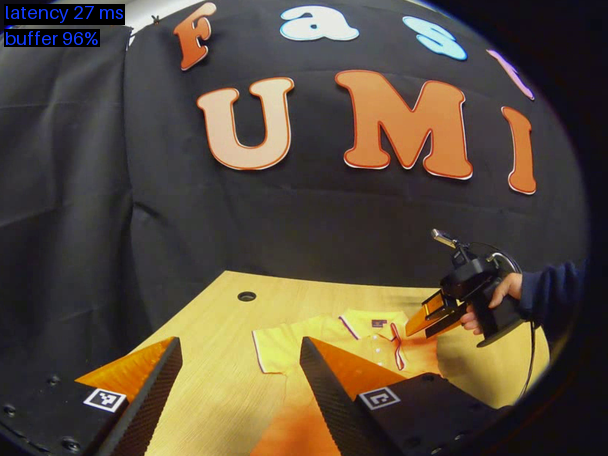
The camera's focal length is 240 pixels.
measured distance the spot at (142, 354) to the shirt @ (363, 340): 0.484 metres
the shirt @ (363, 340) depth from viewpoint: 0.468 metres
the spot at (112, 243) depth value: 0.606 metres
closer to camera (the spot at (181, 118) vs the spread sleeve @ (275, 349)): the spread sleeve @ (275, 349)
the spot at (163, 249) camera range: 0.736 metres
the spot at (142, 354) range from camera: 0.095 metres
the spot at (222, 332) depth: 0.479 metres
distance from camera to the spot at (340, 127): 0.585 metres
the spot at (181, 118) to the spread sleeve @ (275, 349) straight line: 0.813 metres
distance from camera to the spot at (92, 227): 0.531 metres
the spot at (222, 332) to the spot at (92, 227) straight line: 0.578 metres
